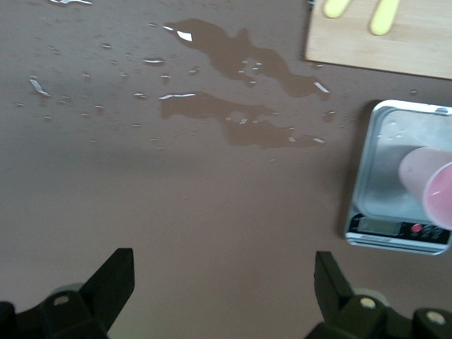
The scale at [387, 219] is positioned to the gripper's right.
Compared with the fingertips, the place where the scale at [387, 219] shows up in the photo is higher.
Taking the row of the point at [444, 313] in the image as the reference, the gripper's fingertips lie above it.
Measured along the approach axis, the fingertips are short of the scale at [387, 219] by 246 millimeters.
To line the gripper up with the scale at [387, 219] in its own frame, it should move 203 millimeters right and 51 millimeters down.
